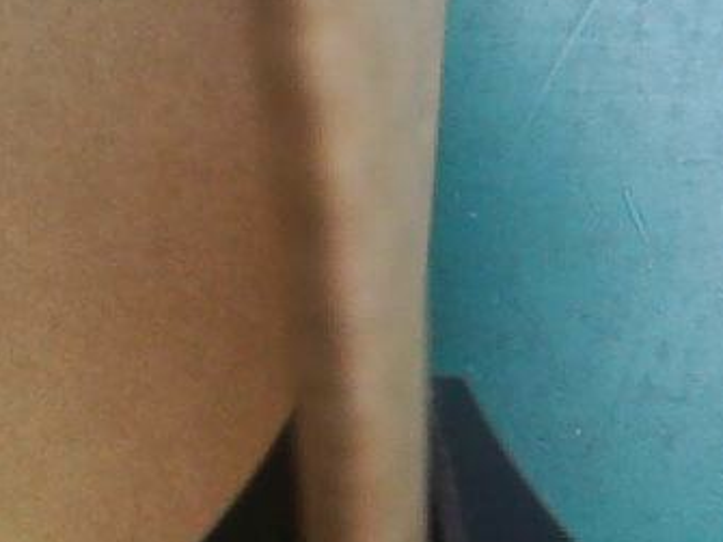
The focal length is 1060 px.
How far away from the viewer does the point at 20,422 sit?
0.19 m

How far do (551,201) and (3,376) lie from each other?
0.368 ft

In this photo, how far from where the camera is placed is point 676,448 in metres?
0.23

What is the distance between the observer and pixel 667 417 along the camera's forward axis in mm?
228

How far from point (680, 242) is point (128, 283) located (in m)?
0.11

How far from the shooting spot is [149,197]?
17.7cm

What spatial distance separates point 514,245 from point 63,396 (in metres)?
0.10

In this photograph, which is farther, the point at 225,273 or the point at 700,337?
the point at 700,337

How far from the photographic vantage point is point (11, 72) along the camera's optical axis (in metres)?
0.18

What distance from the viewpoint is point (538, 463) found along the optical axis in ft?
0.77

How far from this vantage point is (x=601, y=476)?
0.23m

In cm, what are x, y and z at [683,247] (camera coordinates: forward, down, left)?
(22.1, -0.5, -6.7)

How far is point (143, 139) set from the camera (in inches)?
6.86

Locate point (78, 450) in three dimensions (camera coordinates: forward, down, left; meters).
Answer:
(0.192, 0.031, 0.050)

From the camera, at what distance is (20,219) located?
183 mm

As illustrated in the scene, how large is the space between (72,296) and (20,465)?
0.109 ft

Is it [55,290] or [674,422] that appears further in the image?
[674,422]

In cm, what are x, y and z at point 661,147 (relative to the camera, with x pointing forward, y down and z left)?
(21.8, -2.5, -6.2)
